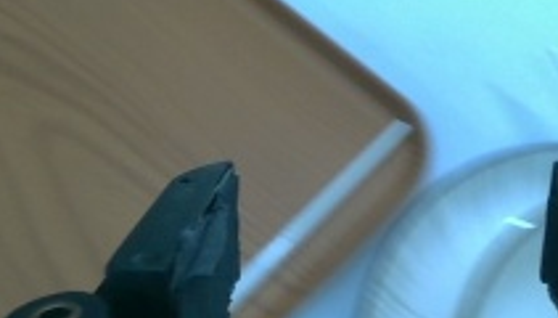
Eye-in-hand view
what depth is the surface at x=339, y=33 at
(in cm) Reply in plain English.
The surface at x=339, y=33 is at a depth of 29.4 centimeters.
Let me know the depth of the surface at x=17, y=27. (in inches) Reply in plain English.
In camera coordinates, the surface at x=17, y=27 has a depth of 11.7 inches.
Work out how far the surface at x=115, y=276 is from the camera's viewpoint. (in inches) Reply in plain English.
The surface at x=115, y=276 lies at roughly 2.8 inches from the camera.
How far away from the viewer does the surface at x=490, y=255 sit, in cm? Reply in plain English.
The z-distance from the camera to the surface at x=490, y=255 is 22.4 centimeters.
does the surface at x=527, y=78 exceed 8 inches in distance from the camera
Yes
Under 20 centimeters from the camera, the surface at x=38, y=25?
No
